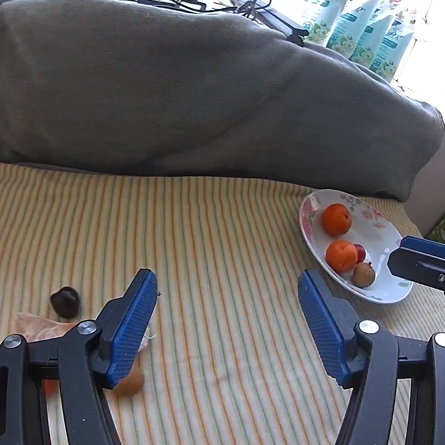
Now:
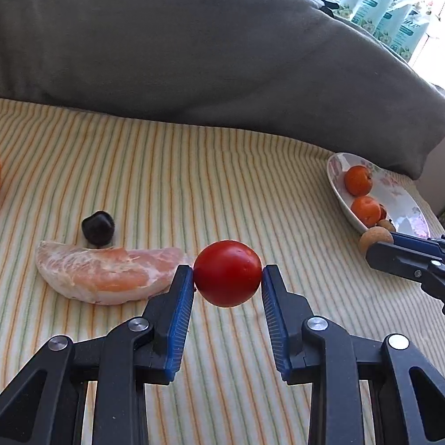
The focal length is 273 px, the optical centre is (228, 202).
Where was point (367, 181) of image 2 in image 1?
[345, 221]
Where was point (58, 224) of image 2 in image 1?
[31, 295]
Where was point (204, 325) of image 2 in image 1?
[165, 391]
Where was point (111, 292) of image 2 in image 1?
hidden
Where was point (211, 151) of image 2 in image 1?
[177, 206]
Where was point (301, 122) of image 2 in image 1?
[274, 161]
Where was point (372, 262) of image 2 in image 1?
moved
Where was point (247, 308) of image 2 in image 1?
[207, 373]
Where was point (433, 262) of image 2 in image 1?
moved
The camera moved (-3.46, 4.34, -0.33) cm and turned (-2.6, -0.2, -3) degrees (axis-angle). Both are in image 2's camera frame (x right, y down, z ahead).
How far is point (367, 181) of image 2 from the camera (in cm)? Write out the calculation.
In image 1: (345, 221)
Lens distortion: too large to triangulate
Depth by eye: about 31.7 cm
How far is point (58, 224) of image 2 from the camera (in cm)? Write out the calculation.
In image 1: (31, 295)
Lens distortion: too large to triangulate
Depth by eye: about 17.7 cm
